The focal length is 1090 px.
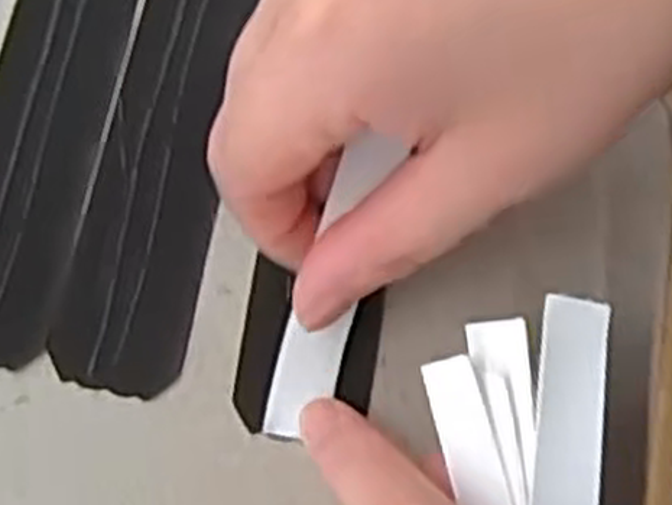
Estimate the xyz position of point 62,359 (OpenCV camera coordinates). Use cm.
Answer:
(-6.5, 2.5, 25.6)

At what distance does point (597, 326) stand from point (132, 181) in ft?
0.377

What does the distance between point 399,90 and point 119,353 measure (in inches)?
3.88

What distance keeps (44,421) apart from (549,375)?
4.49 inches

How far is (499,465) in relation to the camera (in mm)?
233

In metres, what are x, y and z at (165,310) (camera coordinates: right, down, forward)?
(-0.041, 0.014, 0.262)

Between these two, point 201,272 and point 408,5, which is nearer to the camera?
point 408,5

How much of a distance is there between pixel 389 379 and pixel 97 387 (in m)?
0.070

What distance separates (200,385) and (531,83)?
0.107m

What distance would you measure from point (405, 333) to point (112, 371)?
2.86 inches

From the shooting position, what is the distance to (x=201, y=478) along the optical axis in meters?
0.254

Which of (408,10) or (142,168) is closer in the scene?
(408,10)

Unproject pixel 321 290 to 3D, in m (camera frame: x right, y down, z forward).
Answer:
(-0.003, 0.008, 0.241)

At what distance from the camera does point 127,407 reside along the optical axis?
255 mm

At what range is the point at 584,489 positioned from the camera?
0.231 m

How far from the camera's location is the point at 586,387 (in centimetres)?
23.7

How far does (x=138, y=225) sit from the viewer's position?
0.266 metres

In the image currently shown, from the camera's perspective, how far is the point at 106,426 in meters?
0.253

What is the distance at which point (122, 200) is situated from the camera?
0.268 metres

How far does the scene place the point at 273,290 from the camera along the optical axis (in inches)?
10.48
